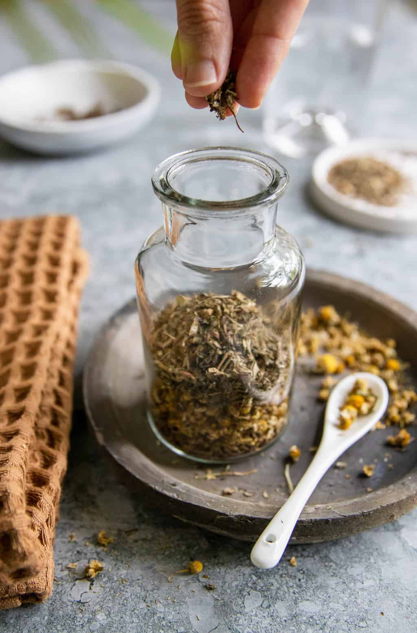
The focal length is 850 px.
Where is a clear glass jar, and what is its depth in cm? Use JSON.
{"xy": [218, 304], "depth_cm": 33.7}
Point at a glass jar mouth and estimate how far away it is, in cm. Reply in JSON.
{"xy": [207, 159], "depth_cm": 33.9}
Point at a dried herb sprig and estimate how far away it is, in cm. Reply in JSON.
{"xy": [224, 98], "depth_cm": 32.2}
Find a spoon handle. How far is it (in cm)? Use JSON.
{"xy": [291, 511], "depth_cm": 31.0}
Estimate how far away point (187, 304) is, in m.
0.34
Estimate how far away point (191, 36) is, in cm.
29.5
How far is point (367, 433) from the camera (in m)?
0.37
